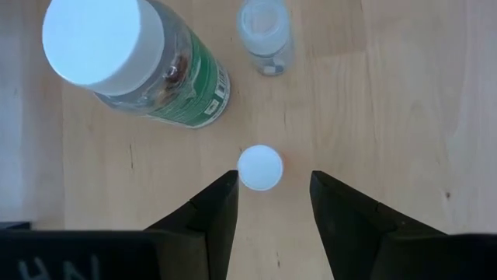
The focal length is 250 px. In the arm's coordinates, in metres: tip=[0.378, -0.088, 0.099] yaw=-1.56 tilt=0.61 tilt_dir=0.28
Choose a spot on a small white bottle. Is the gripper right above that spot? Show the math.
Small white bottle: at (262, 19)
Spot straight below the gripper: (285, 194)
Gap right in the image ≈ -0.006 m
Gap up in the image ≈ 0.100 m
Image right, in the arm's axes = (cos(yaw), sin(yaw)) = (cos(-1.56), sin(-1.56)) = (0.011, -1.000)
Image up, in the arm's axes = (-sin(yaw), cos(yaw)) = (1.000, 0.011)
Move = gap right × image right + gap up × image up = -0.006 × (0.011, -1.000) + 0.100 × (1.000, 0.011) = (0.100, 0.007) m
Goal = tip + move = (0.378, -0.088) + (0.100, 0.007) = (0.478, -0.081) m
Distance to move = √(0.100² + 0.007²) = 0.100 m
Lined up (within 0.02 m)? 0.100 ≥ 0.02, so no
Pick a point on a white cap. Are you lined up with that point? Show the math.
White cap: at (102, 33)
Spot straight below the gripper: (285, 194)
Gap right in the image ≈ -0.066 m
Gap up in the image ≈ 0.062 m
Image right, in the arm's axes = (cos(yaw), sin(yaw)) = (cos(-1.56), sin(-1.56)) = (0.011, -1.000)
Image up, in the arm's axes = (-sin(yaw), cos(yaw)) = (1.000, 0.011)
Move = gap right × image right + gap up × image up = -0.066 × (0.011, -1.000) + 0.062 × (1.000, 0.011) = (0.061, 0.067) m
Goal = tip + move = (0.378, -0.088) + (0.061, 0.067) = (0.439, -0.021) m
Distance to move = √(0.061² + 0.067²) = 0.091 m
Lined up (within 0.02 m)? 0.091 ≥ 0.02, so no
